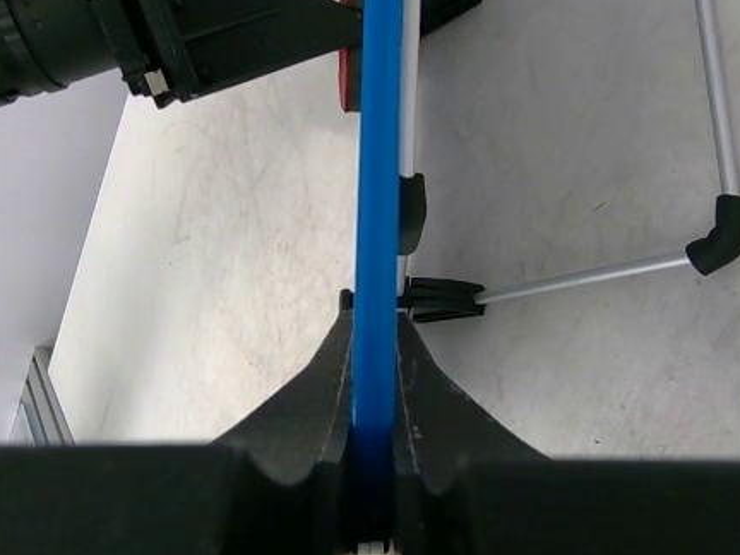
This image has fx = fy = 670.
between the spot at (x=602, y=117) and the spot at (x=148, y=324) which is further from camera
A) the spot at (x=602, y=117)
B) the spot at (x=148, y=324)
B
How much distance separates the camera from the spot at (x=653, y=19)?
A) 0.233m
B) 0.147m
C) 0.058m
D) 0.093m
A
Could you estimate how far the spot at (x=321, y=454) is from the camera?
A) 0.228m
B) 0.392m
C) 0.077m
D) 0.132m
C
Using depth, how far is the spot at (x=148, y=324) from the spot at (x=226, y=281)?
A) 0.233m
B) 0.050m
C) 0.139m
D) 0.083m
C
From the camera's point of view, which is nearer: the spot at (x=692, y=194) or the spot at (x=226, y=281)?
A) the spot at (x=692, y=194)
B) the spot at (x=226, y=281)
A
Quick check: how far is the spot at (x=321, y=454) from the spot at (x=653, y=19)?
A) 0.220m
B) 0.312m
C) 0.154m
A
